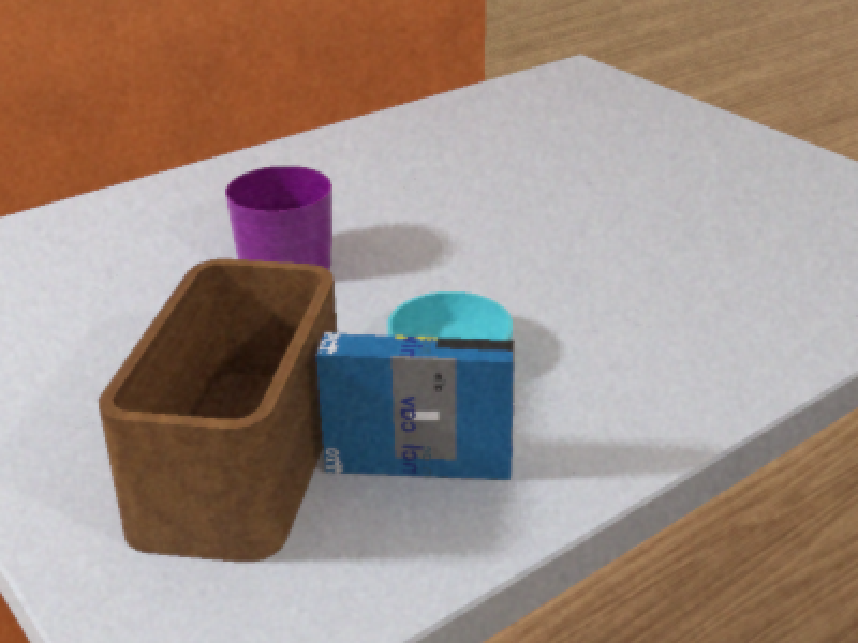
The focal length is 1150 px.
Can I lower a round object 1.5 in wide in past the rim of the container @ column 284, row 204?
Yes.

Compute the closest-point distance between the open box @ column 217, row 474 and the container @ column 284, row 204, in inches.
Approx. 3.8 in.

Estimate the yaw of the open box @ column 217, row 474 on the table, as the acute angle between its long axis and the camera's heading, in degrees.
Approx. 10 deg.

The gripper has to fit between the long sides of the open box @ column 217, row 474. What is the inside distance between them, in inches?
Approx. 2.6 in.

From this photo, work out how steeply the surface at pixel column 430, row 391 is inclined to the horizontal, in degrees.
Approx. 90 deg.

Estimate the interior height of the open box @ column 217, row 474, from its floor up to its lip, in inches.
Approx. 2.8 in.

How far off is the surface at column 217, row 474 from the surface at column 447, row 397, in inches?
Approx. 4.6 in.

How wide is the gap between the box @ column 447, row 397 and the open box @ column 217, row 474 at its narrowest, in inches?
Approx. 0.2 in.

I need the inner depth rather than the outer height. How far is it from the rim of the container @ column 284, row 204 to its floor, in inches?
Approx. 2.2 in.

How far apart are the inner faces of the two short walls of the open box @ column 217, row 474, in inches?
Approx. 5.2 in.

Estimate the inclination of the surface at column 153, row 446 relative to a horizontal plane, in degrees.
Approx. 90 deg.

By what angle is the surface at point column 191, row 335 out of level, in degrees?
Approx. 90 deg.

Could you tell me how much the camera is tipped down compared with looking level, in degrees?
Approx. 32 deg.

